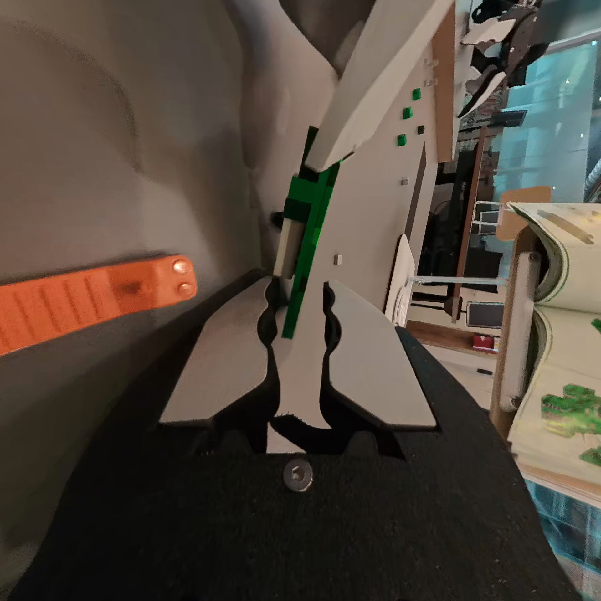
From the camera's viewpoint, the closer of the spot at pixel (488,105) and the spot at pixel (285,258) is the spot at pixel (285,258).
The range from the camera to the open instruction book at (569,292) is 0.294m.
The straight-line distance between the panel at (309,227) and the open instruction book at (569,292) is 0.365m.
The z-distance from the camera to the panel at (309,227) is 0.101m.
From the lens, the spot at pixel (116,194) is about 0.078m away.
